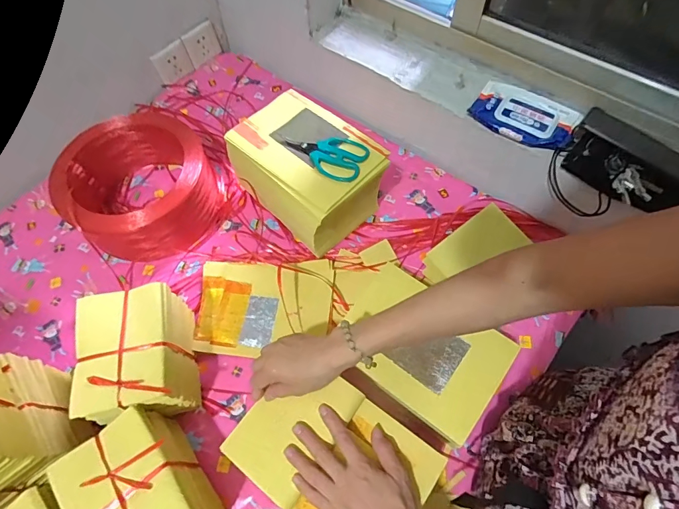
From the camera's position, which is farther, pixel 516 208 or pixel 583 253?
pixel 516 208

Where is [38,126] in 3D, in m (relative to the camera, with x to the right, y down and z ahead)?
(-0.803, -0.340, 1.059)

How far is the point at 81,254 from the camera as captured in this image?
2.489 feet

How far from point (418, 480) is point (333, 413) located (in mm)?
127

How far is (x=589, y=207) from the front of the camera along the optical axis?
630 millimetres

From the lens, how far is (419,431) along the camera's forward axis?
0.602 meters

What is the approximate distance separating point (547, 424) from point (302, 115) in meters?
0.572

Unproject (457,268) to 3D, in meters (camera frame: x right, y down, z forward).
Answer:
(0.201, 0.024, 0.676)

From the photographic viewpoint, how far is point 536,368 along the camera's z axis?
0.625 metres

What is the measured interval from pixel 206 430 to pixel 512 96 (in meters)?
0.741

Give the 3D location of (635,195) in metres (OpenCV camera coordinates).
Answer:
(0.426, -0.085, 0.571)

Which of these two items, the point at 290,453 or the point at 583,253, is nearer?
the point at 583,253

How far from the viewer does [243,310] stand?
690 millimetres

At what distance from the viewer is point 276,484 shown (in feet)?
1.515

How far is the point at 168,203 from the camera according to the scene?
684 millimetres

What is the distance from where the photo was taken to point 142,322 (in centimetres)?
55.3

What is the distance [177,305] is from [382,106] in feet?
1.805

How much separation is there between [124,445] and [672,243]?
22.83 inches

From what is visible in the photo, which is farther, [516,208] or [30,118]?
[30,118]

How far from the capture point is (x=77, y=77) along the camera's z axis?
101.5 centimetres

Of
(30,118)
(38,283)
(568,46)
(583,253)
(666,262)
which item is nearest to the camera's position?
(666,262)

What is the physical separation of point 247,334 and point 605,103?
2.228 ft

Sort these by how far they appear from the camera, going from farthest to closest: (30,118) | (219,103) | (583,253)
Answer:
(30,118), (219,103), (583,253)
